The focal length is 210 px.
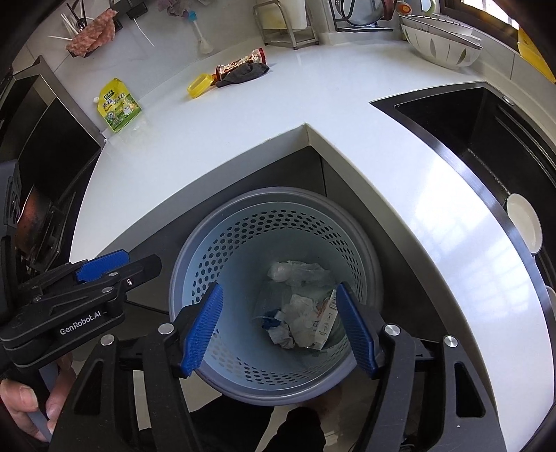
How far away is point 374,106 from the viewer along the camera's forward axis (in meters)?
0.217

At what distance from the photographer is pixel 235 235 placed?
1.087 feet

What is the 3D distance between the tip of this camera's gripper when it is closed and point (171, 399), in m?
0.093

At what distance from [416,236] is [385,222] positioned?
39 mm

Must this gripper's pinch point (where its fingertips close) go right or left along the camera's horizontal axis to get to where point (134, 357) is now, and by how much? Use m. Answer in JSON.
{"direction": "left", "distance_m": 0.057}

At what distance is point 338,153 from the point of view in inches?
7.70

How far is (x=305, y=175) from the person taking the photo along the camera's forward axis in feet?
1.038

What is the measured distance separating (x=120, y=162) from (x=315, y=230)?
431 millimetres

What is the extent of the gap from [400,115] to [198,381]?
1.202 meters

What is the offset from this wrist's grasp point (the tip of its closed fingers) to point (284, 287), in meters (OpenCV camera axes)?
(0.011, 0.072, 0.327)

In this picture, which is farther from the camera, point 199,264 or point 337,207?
point 199,264

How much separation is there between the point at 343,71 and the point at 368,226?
286 millimetres

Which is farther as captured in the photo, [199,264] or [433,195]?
[199,264]

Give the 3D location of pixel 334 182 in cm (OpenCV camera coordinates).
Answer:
(8.6, -8.5, 31.6)

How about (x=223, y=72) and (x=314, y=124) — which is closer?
(x=314, y=124)

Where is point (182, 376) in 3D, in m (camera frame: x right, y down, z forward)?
(-0.035, 0.050, 0.060)

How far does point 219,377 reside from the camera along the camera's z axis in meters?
0.204

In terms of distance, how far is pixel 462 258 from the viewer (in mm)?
119

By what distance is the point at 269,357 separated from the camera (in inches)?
13.36

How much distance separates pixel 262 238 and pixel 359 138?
229 mm

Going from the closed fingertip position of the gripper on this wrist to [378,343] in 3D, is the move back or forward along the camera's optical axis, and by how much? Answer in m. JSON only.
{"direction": "back", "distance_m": 0.060}

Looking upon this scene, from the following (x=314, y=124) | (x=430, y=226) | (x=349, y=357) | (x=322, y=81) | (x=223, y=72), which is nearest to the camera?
(x=430, y=226)

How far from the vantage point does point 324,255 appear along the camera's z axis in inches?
14.52

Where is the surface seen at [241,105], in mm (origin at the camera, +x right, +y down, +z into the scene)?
(-60, -210, 291)

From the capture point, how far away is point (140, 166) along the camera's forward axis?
30.0cm

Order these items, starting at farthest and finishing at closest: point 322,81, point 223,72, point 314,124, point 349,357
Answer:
1. point 223,72
2. point 322,81
3. point 314,124
4. point 349,357

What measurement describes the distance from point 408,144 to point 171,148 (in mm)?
331
